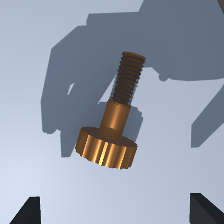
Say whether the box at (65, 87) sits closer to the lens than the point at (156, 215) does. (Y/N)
Y
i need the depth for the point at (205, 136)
0.183 m
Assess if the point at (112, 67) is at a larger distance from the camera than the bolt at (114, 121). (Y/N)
Y
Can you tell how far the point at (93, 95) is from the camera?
0.166 m
